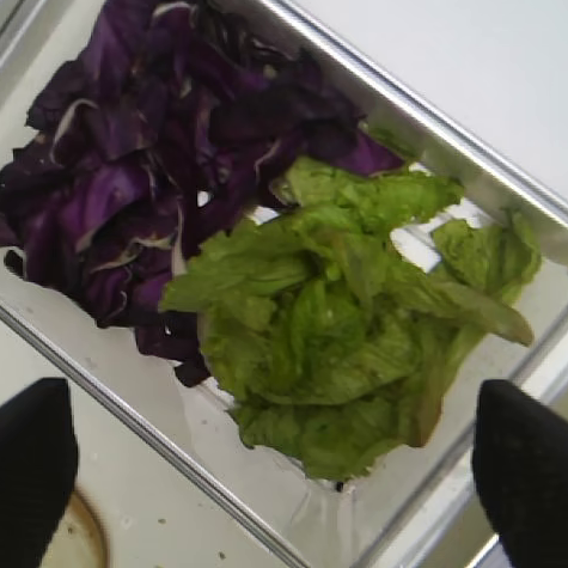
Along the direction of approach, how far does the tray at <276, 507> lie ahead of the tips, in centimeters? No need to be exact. Something like 8 centimeters.
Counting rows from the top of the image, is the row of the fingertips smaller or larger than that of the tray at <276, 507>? The row number is smaller for the fingertips.
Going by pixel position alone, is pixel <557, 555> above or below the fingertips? In the photo, pixel <557, 555> is below the fingertips.
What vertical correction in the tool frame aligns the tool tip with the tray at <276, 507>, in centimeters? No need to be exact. Go 10 centimeters down.
